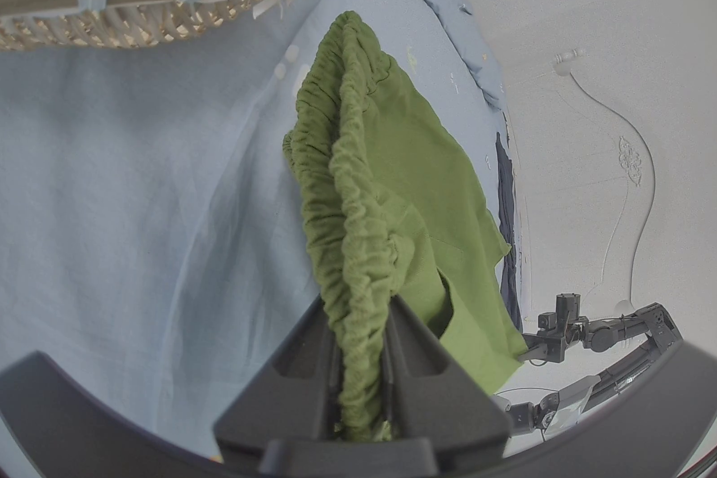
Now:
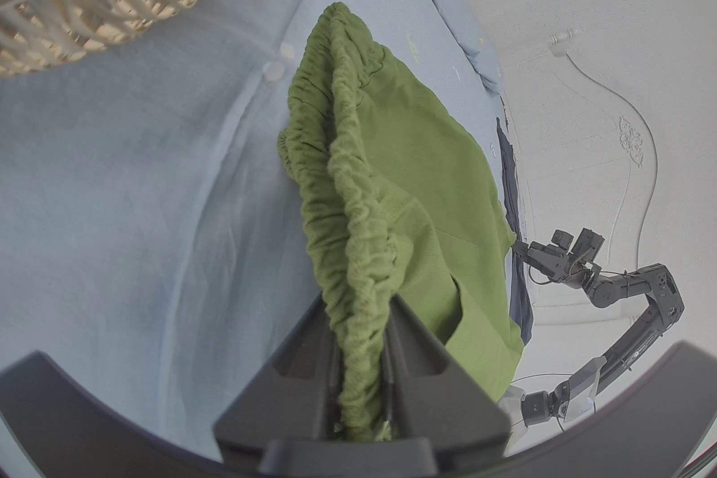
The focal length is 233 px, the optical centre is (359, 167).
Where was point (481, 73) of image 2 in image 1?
[483, 88]
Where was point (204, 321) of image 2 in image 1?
[215, 256]
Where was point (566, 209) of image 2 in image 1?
[562, 226]
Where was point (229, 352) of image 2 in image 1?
[230, 286]
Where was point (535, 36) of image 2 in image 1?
[541, 55]
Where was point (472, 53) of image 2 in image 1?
[475, 68]
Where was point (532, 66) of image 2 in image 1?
[536, 84]
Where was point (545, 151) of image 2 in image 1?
[544, 168]
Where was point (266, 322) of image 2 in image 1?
[264, 267]
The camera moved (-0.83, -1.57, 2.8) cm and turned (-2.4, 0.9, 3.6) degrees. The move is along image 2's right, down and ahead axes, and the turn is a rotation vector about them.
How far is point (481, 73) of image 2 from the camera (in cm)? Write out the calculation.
In image 1: (483, 88)
Lens distortion: too large to triangulate
Depth ≈ 72.3 cm
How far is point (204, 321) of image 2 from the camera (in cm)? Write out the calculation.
In image 1: (215, 256)
Lens distortion: too large to triangulate
Depth ≈ 6.7 cm
